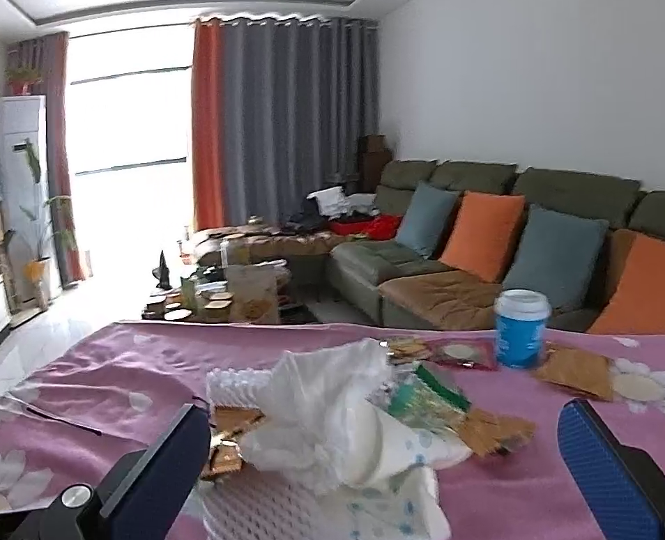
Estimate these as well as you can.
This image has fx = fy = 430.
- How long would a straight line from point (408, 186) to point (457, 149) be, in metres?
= 0.43
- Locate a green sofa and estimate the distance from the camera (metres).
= (582, 192), 1.57 m
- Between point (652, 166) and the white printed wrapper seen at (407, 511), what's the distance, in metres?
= 1.81
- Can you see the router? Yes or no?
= no
